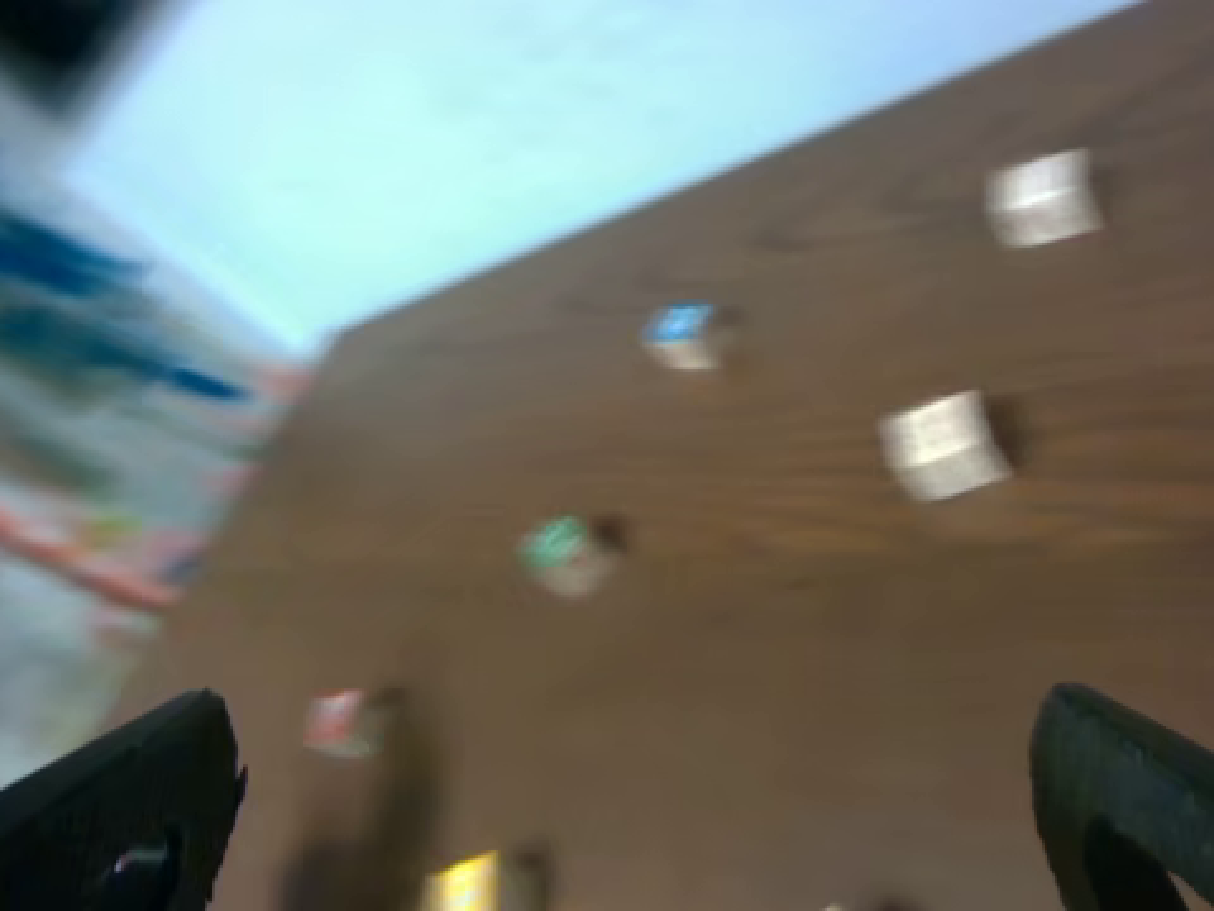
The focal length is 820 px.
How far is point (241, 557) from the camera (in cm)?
77.0
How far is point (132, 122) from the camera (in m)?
0.820
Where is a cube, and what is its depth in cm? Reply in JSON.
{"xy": [1040, 198], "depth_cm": 38.2}
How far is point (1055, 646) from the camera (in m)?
0.290
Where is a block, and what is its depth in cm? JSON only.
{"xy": [686, 337], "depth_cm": 50.1}
